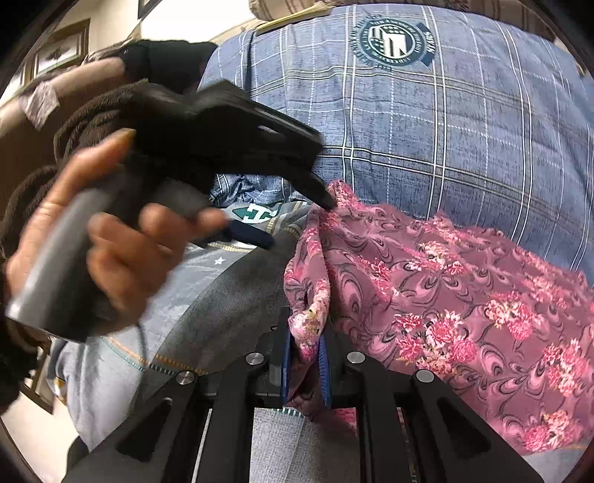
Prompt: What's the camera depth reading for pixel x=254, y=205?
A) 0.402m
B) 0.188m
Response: A) 0.402m

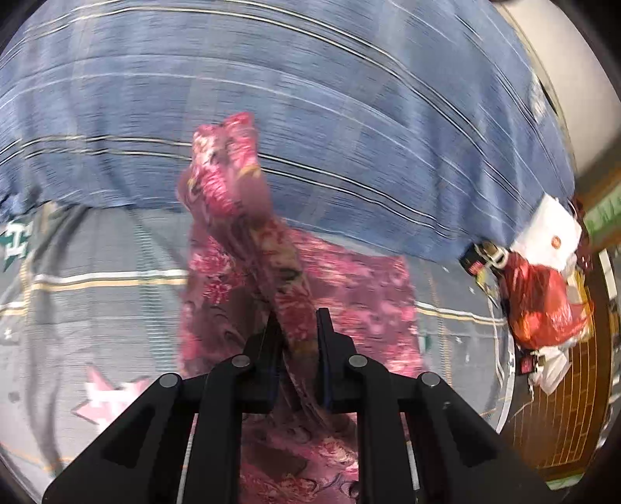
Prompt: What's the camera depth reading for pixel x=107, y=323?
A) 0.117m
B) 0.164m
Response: B) 0.164m

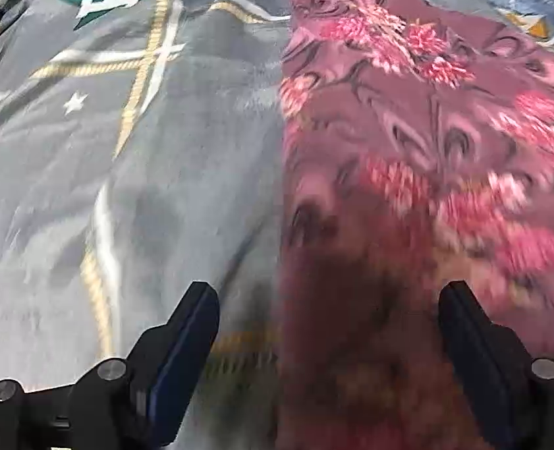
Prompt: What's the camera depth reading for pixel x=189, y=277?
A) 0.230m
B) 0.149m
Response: B) 0.149m

